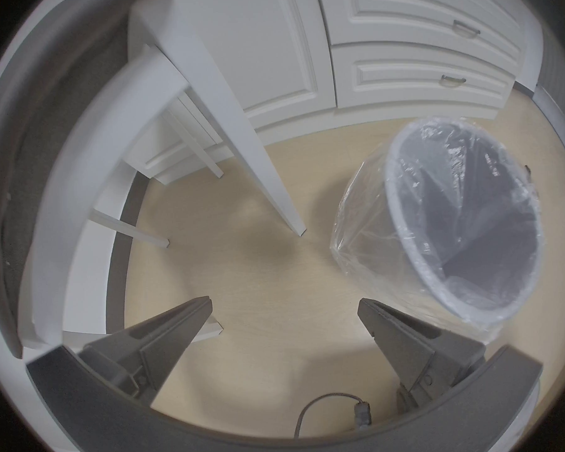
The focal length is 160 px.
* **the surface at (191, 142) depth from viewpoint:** 40.0 cm
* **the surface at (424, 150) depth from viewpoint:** 14.3 cm
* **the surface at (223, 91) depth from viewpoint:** 9.6 cm
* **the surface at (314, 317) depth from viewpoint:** 31.8 cm
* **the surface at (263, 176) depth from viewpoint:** 18.5 cm
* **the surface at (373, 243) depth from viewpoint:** 14.5 cm
